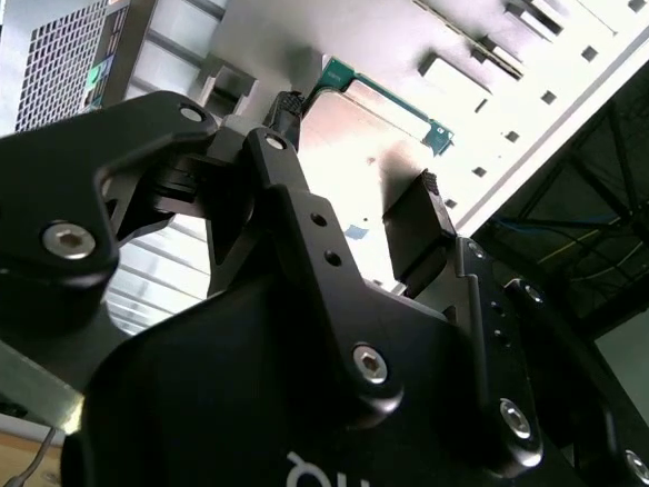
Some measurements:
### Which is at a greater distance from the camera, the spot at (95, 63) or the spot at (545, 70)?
spot at (545, 70)

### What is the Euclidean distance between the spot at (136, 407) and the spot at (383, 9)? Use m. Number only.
0.318

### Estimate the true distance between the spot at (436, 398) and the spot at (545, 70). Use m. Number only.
0.341

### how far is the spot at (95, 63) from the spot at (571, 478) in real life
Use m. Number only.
0.323

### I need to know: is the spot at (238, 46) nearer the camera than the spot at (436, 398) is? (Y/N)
N

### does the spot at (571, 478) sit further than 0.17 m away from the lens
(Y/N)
N

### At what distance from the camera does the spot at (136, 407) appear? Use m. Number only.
0.056

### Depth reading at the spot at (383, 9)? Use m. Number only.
0.306

